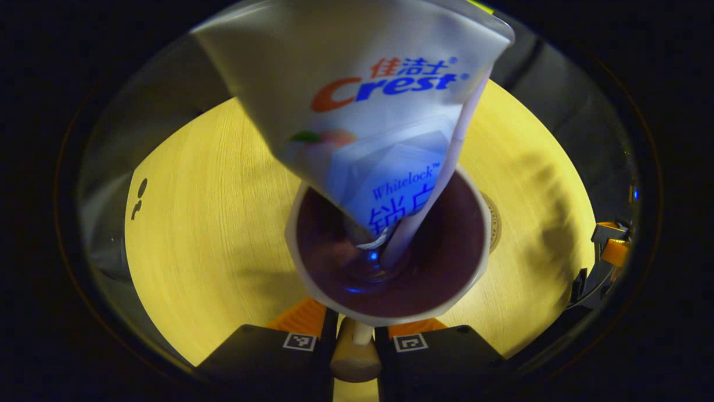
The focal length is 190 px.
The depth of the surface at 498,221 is 18.4 cm.
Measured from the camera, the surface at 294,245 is 7.4 cm away.
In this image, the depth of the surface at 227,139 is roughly 23.5 cm.
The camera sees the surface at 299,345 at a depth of 5.3 cm.
